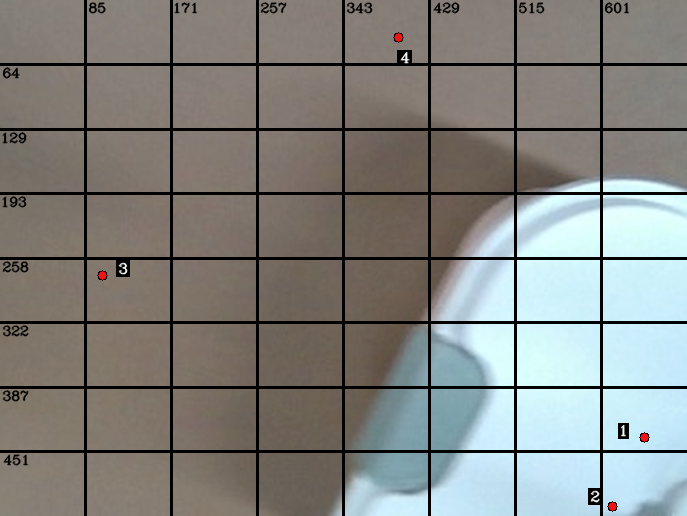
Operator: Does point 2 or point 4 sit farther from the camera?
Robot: point 4
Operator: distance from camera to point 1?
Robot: roughly 33.4 cm
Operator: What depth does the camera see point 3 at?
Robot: roughly 47.7 cm
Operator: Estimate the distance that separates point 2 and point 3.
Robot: roughly 29.5 cm
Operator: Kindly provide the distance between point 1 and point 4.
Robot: roughly 23.2 cm
